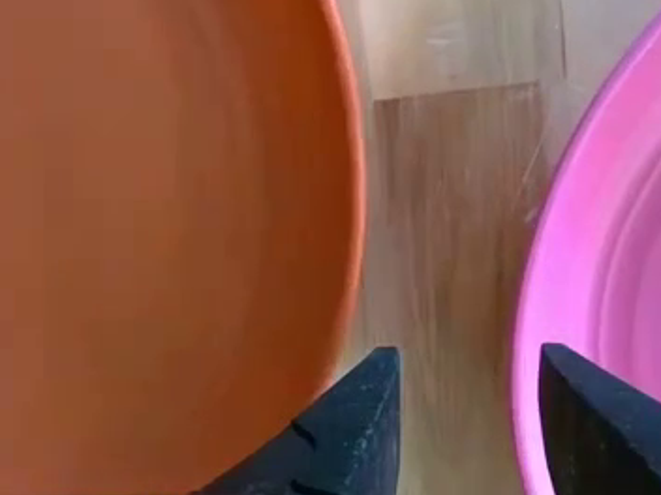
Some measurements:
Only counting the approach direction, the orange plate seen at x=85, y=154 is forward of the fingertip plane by 3.8 cm.
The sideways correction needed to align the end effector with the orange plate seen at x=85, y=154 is 8.4 cm left.
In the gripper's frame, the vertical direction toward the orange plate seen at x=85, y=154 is up.
